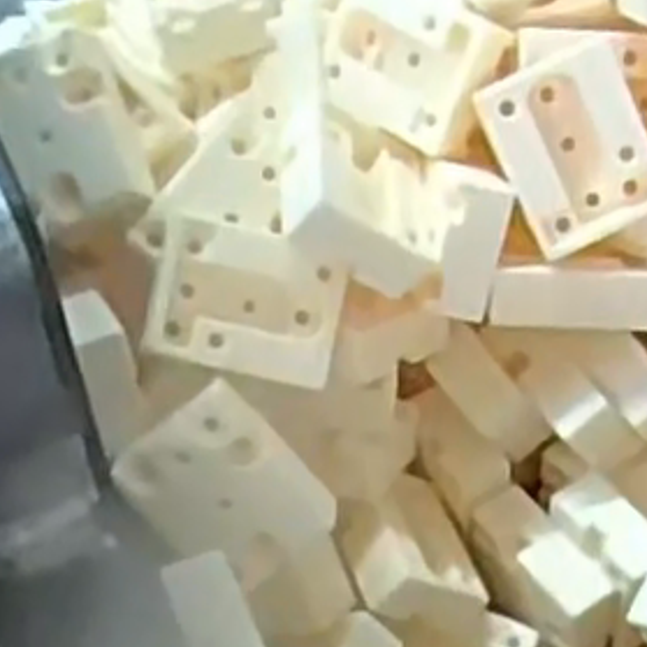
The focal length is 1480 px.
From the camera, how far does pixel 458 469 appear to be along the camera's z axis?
0.33 meters

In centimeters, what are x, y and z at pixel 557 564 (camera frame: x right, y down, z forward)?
(5.0, 5.2, 31.2)

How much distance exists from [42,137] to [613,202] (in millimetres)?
111

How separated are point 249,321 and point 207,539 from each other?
44 mm

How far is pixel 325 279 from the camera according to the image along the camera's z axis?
0.29 m

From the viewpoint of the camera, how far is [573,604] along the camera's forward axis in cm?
30.6

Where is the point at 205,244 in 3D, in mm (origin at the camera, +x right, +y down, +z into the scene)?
(-22, -15, 288)

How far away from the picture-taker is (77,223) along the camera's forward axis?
11.73 inches

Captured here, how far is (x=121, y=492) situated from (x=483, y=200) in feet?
0.29

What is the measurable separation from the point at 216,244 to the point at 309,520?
55 millimetres

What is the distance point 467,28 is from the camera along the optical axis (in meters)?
0.29

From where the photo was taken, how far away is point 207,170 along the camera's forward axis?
0.987 feet

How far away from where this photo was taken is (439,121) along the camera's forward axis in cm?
29.7

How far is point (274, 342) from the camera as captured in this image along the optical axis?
11.28 inches

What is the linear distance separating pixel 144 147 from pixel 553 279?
85 millimetres

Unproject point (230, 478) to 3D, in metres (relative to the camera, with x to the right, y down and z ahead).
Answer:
(-0.017, 0.029, 0.282)

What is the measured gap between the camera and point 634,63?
29.9 cm

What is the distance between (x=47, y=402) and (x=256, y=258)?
59 millimetres
